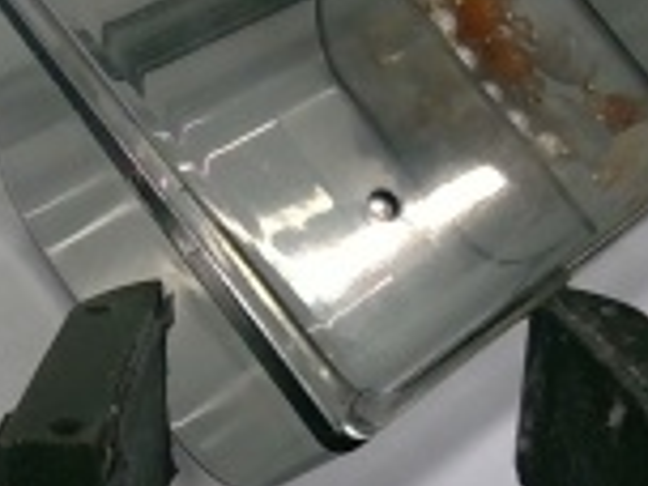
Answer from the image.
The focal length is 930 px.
| farther object (the spot at pixel 573,36 | the spot at pixel 189,104) | the spot at pixel 573,36 |
| the spot at pixel 274,66 or the spot at pixel 415,394 farther away | the spot at pixel 274,66 |
| the spot at pixel 91,104/the spot at pixel 253,2 closer to camera | the spot at pixel 91,104 |
| the spot at pixel 270,83 distance from viewpoint | 15.7 cm |
| Euclidean the spot at pixel 91,104–the spot at pixel 189,104 | 5.5 cm |
| distance from the spot at pixel 573,36 to the spot at pixel 415,394 | 11.1 cm |
